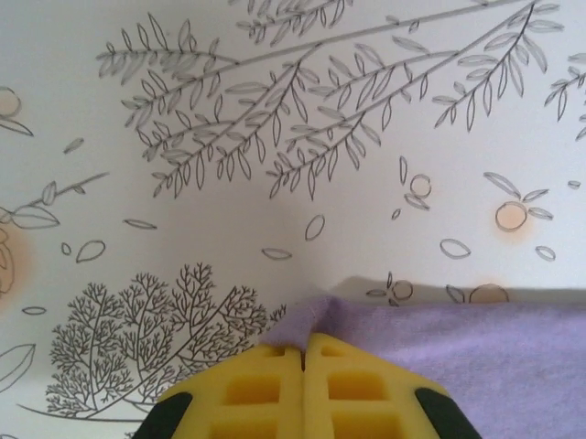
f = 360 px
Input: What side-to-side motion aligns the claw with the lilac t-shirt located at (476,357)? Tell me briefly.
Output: From here, 4.7 centimetres right.
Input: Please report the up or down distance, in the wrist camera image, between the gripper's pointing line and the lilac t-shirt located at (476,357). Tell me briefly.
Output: Jog 0.3 centimetres down.
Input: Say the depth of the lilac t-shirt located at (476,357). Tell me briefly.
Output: Its depth is about 9.5 centimetres.
